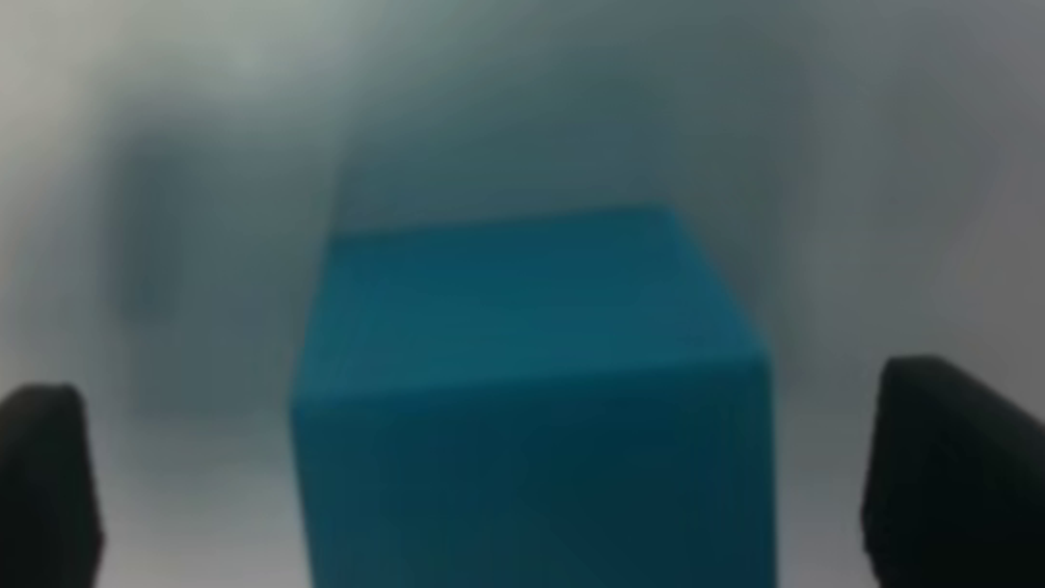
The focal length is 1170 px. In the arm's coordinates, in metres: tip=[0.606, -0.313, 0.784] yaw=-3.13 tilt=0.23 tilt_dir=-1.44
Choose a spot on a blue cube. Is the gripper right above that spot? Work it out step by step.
Blue cube: at (529, 401)
Going straight down, the gripper lands at: (456, 424)
Error right in the image: about 0.005 m
Error up in the image: about 0.011 m
Image right, in the arm's axes = (cos(yaw), sin(yaw)) = (cos(-3.13), sin(-3.13)) = (-1.000, -0.012)
Image up, in the arm's axes = (-sin(yaw), cos(yaw)) = (0.012, -1.000)
Move = error right * image right + error up * image up = 0.005 * (-1.000, -0.012) + 0.011 * (0.012, -1.000) = (-0.005, -0.011) m
Goal = tip + move = (0.606, -0.313) + (-0.005, -0.011) = (0.601, -0.324) m
Length of the move = sqrt((-0.005)^2 + (-0.011)^2) = 0.012 m
Lined up (within 0.02 m)? 0.012 < 0.02, so yes
